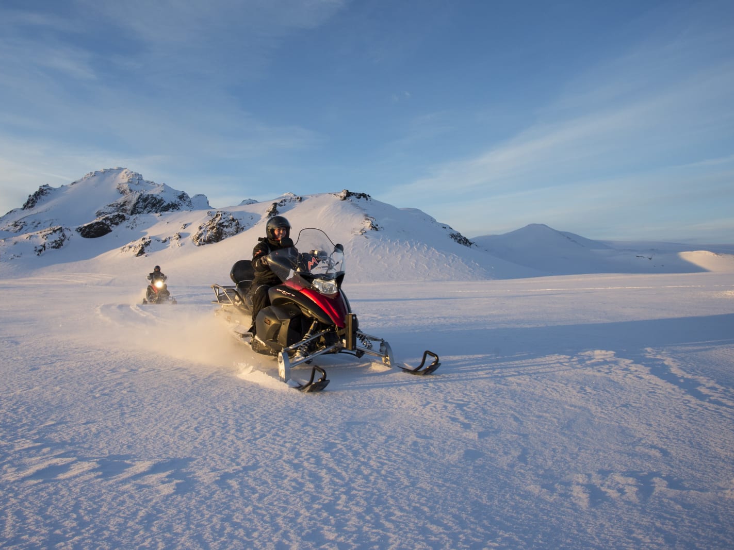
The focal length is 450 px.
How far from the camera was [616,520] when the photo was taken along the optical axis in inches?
101

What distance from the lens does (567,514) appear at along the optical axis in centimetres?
259

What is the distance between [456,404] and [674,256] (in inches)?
2164

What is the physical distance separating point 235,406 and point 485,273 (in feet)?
99.4

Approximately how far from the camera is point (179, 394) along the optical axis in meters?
4.59

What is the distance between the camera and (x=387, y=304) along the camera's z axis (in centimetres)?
1429

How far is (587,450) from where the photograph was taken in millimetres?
3448

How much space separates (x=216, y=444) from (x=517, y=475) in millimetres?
2134

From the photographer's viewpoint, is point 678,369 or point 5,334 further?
point 5,334

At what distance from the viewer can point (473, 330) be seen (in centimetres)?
879

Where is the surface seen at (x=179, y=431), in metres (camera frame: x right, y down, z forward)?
(-1.56, 1.29, 3.57)

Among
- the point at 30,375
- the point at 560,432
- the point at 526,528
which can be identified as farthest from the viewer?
the point at 30,375

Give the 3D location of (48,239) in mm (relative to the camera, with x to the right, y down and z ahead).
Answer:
(-38917, -4268, 51053)

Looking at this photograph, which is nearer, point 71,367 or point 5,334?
point 71,367

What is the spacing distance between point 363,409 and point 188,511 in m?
2.08

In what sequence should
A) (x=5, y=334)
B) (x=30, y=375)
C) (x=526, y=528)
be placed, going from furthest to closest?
(x=5, y=334) > (x=30, y=375) > (x=526, y=528)

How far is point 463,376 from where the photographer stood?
551 centimetres

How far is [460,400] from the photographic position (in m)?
4.56

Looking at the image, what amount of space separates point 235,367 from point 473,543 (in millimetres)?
4247

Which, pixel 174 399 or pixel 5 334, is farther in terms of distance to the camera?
pixel 5 334

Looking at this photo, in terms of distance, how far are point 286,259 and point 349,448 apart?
2.78 m

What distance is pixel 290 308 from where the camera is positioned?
5516 millimetres

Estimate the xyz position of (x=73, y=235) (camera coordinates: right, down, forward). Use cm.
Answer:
(-3821, -509, 5478)
